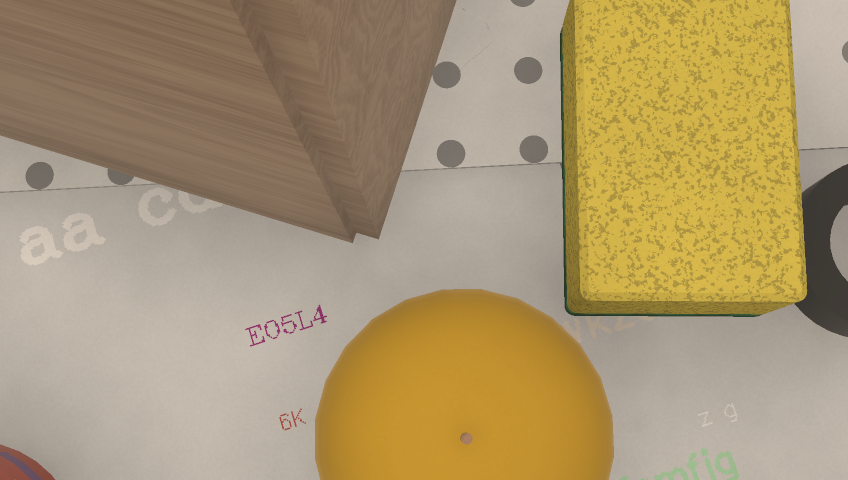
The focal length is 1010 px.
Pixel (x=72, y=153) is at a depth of 31 cm.
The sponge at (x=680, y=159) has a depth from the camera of 27 cm.
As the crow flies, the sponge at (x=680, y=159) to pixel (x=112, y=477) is 19 cm.
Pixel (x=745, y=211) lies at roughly 27 cm from the camera.
